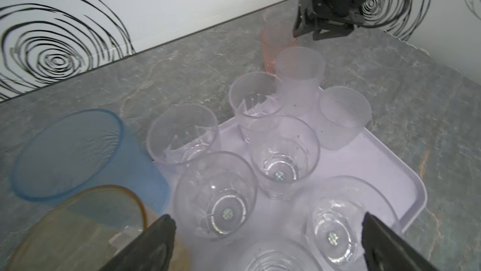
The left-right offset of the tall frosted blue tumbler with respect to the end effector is 19.3 cm to the left.
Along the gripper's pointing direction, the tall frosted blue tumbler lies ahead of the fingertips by 10.4 cm.
